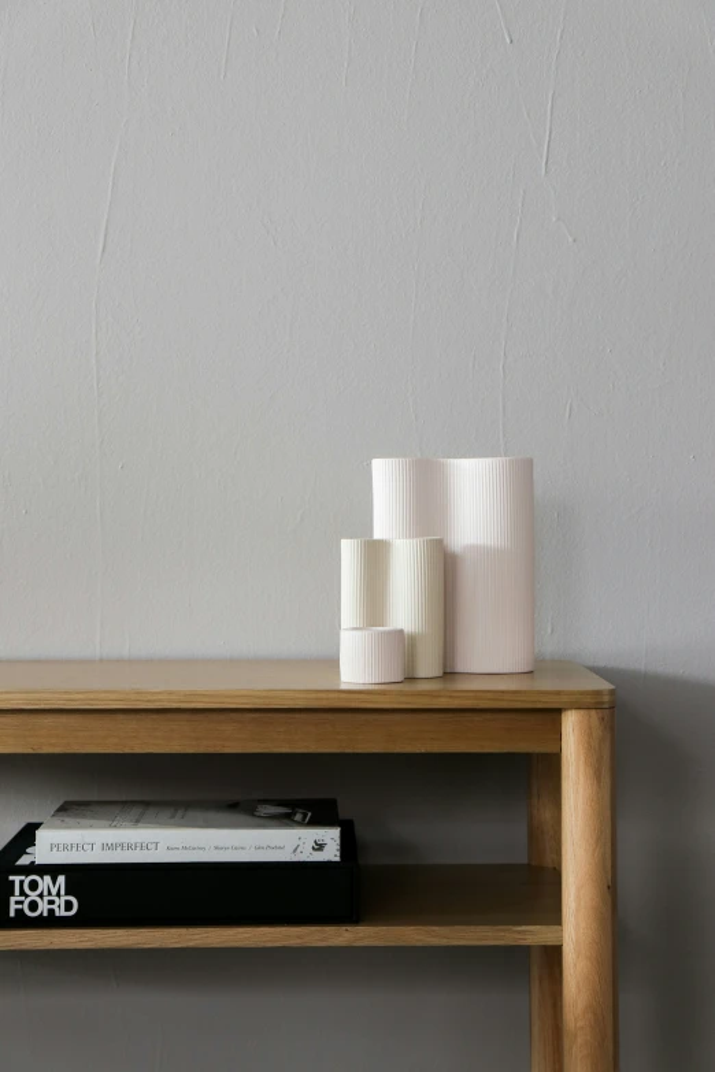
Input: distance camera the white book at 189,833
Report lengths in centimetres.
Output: 163.8 centimetres
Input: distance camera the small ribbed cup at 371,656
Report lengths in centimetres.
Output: 162.4 centimetres
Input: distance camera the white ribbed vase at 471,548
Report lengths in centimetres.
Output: 170.7 centimetres
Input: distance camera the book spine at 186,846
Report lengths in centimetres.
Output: 163.3 centimetres
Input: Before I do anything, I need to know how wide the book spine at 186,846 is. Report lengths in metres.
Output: 0.027 metres
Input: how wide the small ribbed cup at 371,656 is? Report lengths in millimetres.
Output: 57 millimetres
